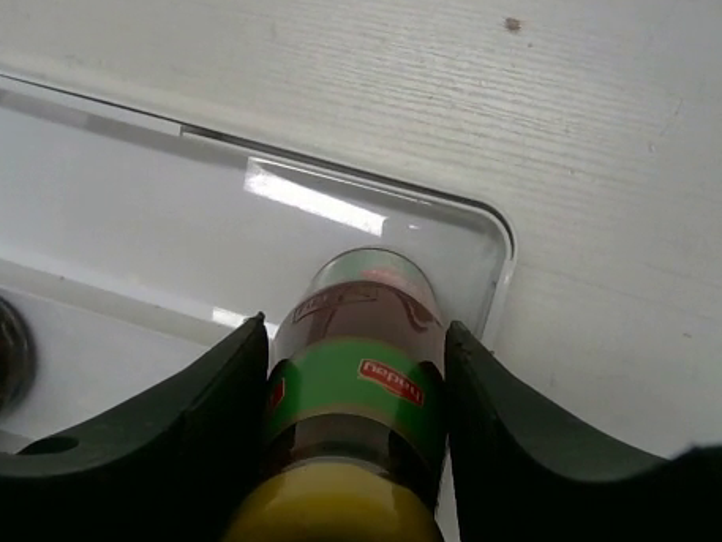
Q1. Compare the surface at <362, 525> with the surface at <161, 282>: which one is closer to the camera? Tell me briefly.
A1. The closer one is the surface at <362, 525>.

Q2. From the camera, how far is the surface at <212, 86>? Tell me briefly.
A2. Maybe 27.6 cm.

Q3. What depth does the camera see the surface at <105, 196> at? Tell me briefly.
A3. It's 28.0 cm away.

